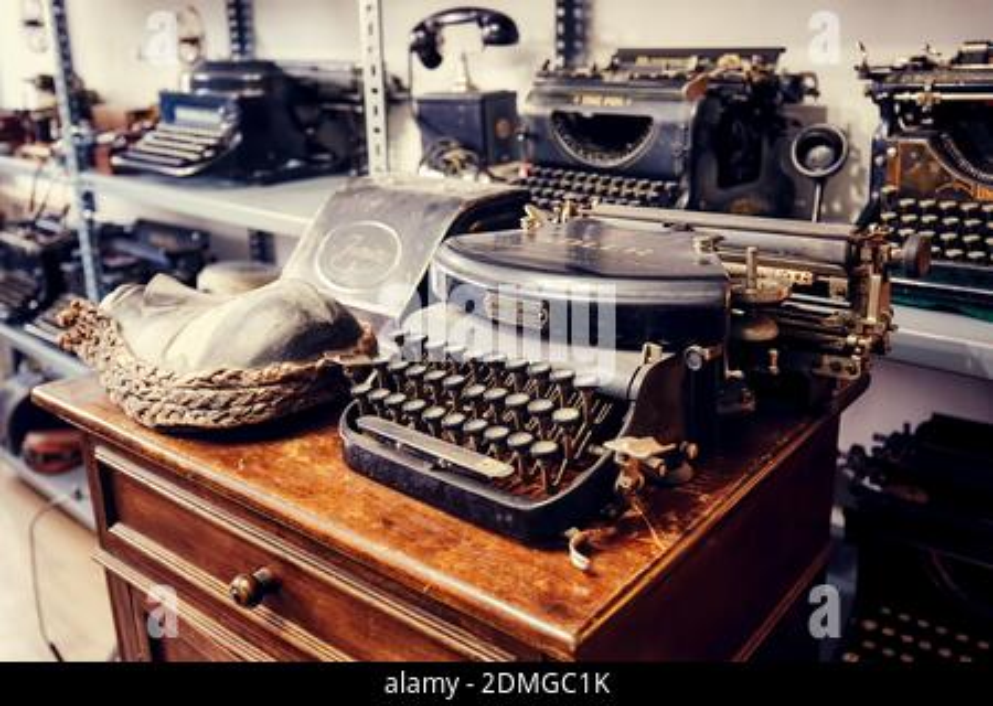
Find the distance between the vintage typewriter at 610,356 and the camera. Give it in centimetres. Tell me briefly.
Around 100.2 cm.
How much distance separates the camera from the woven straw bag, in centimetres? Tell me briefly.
Roughly 109.0 cm.
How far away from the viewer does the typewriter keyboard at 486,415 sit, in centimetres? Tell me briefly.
It's 102.1 cm away.
